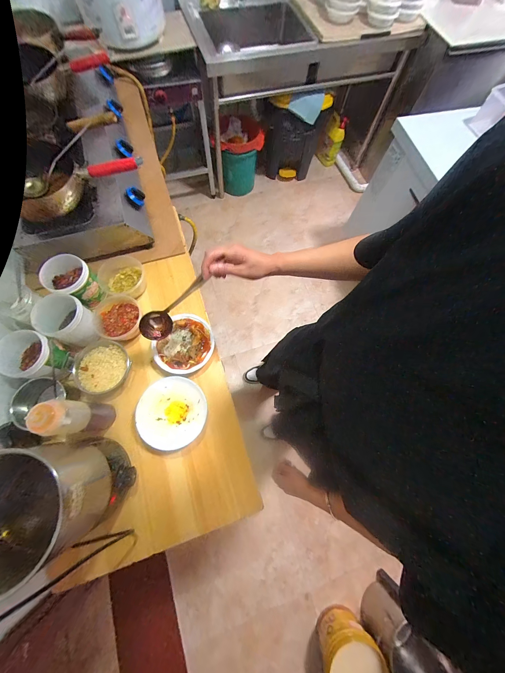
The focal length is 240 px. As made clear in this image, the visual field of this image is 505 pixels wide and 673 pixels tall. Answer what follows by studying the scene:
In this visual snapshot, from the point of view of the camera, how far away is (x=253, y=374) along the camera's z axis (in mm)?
1383

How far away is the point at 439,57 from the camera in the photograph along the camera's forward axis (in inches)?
46.31

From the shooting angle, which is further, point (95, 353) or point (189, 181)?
point (189, 181)

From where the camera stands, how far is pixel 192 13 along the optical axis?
47.41 inches

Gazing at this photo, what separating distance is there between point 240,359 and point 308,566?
3.516ft

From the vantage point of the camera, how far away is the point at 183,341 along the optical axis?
651 mm

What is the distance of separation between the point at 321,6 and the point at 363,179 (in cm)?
109.0

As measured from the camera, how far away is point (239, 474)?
63.4cm

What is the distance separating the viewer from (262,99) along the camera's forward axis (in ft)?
4.67

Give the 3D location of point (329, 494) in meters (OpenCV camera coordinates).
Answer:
(0.149, 0.306, 0.462)

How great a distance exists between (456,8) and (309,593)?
286.1cm

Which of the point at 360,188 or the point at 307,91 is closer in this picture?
the point at 307,91

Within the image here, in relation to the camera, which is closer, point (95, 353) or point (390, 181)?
point (95, 353)

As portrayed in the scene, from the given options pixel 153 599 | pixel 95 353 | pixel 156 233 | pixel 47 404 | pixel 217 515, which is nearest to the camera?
pixel 47 404

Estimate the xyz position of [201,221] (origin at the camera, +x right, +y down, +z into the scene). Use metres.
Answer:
(-0.394, -0.891, 1.849)

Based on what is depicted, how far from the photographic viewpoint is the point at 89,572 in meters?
0.52

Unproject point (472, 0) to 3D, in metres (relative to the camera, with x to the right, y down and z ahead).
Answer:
(1.091, -1.663, 1.181)

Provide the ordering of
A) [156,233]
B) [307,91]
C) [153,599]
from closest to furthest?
1. [156,233]
2. [153,599]
3. [307,91]

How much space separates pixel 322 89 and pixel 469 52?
715 millimetres

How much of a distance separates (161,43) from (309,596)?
2.81 meters

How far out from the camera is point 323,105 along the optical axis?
1551mm

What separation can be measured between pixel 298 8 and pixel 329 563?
9.193 feet

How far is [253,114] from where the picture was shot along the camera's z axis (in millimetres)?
1547
